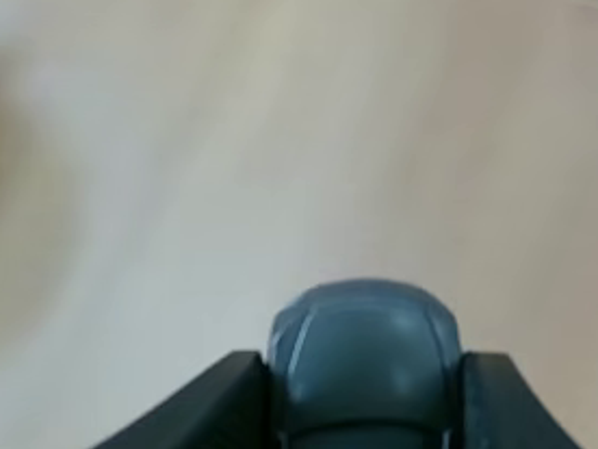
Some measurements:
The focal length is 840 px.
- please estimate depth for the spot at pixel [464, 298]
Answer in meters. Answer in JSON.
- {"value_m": 0.312}
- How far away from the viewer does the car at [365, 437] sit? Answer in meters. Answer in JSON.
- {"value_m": 0.110}
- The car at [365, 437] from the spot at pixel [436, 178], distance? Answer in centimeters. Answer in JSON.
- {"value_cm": 22.7}
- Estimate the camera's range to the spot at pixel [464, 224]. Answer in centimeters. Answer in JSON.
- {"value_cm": 31.9}
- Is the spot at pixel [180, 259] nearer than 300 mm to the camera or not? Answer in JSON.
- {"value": false}
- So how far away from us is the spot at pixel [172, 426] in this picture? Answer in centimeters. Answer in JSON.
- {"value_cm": 9.9}
